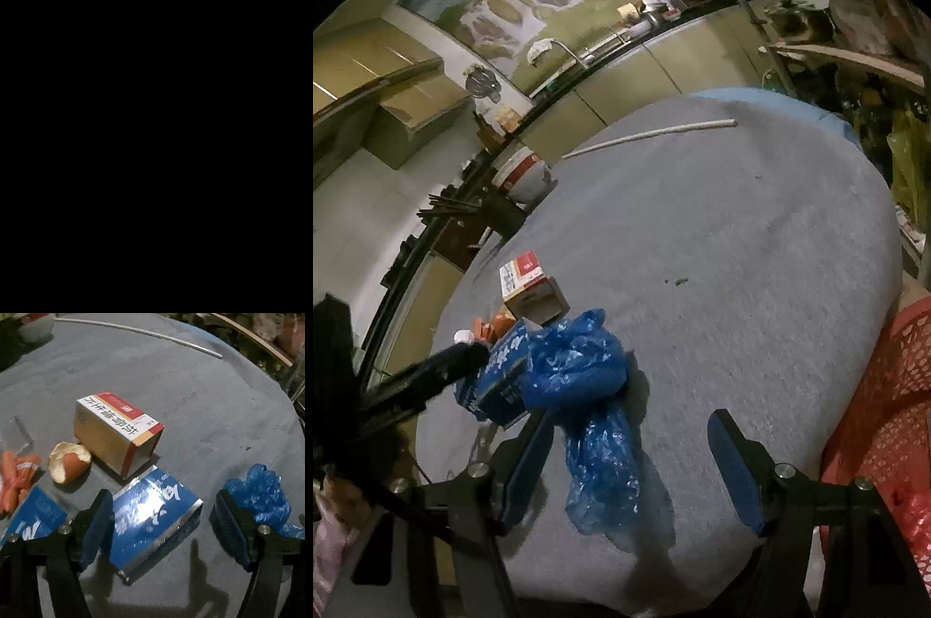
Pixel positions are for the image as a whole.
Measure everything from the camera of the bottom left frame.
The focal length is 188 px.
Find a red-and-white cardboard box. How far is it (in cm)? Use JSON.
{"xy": [117, 433], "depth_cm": 15.6}
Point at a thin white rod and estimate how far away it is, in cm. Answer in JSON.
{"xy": [139, 331], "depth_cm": 39.9}
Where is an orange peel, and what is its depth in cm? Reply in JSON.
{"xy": [69, 462], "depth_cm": 15.9}
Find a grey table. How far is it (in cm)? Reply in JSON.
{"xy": [194, 388], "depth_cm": 29.7}
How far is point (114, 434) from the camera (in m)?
0.159
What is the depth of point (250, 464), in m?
0.227
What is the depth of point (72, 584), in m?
0.045
